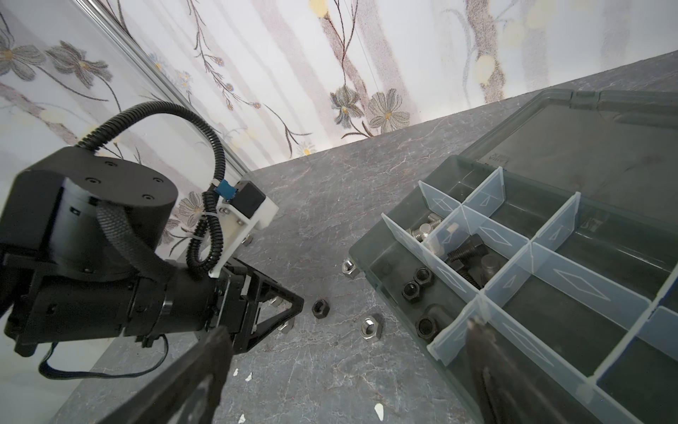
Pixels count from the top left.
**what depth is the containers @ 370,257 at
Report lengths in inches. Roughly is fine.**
13in

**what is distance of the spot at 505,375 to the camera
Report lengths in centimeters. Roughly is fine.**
8cm

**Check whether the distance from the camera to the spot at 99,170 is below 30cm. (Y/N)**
Y

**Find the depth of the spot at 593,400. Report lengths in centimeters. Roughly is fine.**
15cm

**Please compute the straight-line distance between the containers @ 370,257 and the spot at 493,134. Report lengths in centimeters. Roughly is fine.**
25cm

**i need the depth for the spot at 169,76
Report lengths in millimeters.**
713mm

